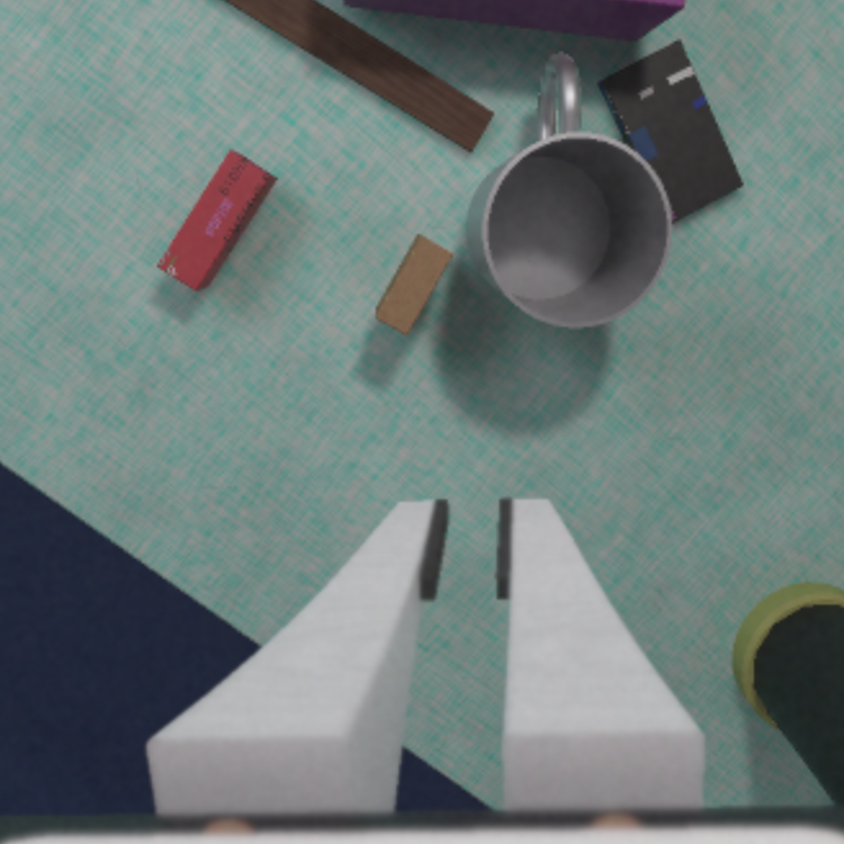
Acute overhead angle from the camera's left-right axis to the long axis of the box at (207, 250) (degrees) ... 57 degrees
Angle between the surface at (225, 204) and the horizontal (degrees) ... 0 degrees
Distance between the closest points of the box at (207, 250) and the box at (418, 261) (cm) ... 7.6 centimetres
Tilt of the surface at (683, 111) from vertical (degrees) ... 90 degrees
